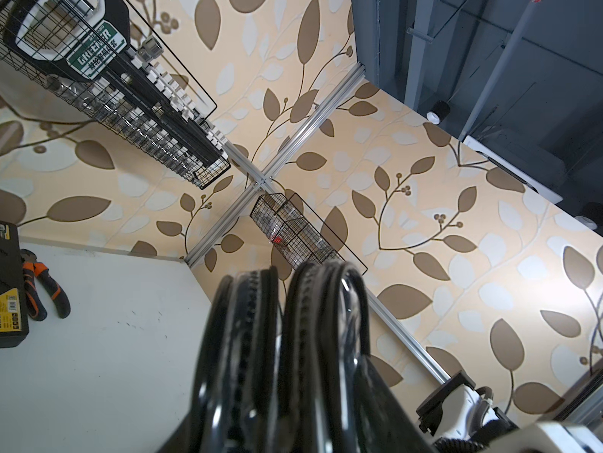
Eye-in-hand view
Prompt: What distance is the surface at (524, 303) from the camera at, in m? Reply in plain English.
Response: From where the picture was taken, the surface at (524, 303) is about 0.664 m away.

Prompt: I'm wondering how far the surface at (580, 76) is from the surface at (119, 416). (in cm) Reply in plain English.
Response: The surface at (580, 76) lies at a distance from the surface at (119, 416) of about 366.2 cm.

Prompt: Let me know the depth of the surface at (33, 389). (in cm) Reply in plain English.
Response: The surface at (33, 389) has a depth from the camera of 35.3 cm.

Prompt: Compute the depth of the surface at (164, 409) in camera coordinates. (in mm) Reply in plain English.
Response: Relative to the camera, the surface at (164, 409) sits at a depth of 474 mm.

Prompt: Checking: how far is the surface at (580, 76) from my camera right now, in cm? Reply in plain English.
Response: The z-distance from the camera to the surface at (580, 76) is 225.5 cm.

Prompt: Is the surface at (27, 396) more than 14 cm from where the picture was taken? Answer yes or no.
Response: Yes.

